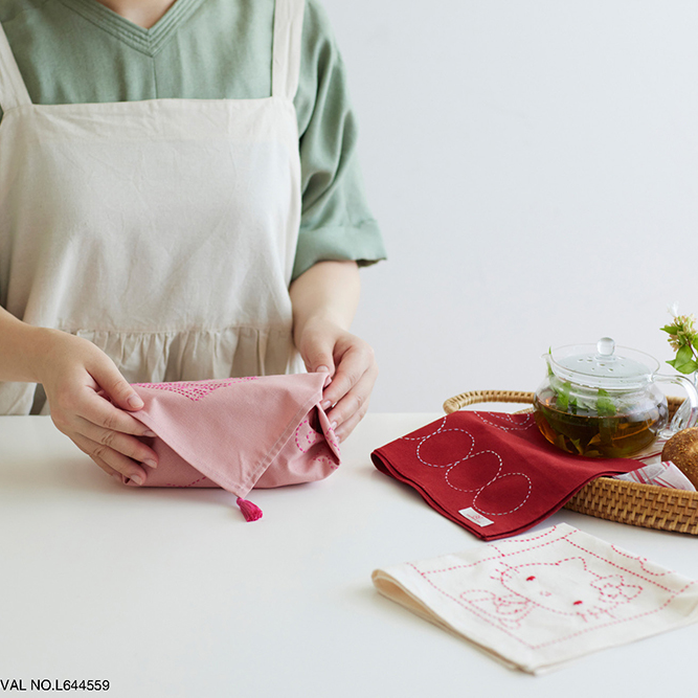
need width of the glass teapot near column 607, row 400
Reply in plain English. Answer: Probably around 0.5 ft.
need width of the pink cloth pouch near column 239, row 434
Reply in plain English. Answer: Probably around 0.6 ft.
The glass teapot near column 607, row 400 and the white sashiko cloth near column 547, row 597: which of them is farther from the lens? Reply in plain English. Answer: My answer is the glass teapot.
